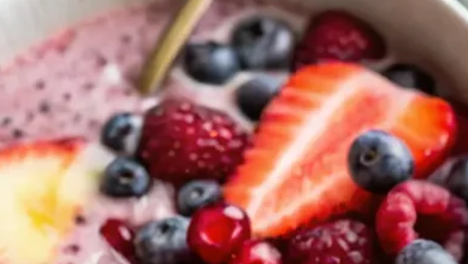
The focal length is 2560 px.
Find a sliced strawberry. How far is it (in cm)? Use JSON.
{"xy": [323, 141], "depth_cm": 51.0}
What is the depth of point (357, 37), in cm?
53.3
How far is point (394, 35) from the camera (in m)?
0.537
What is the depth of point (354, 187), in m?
0.503
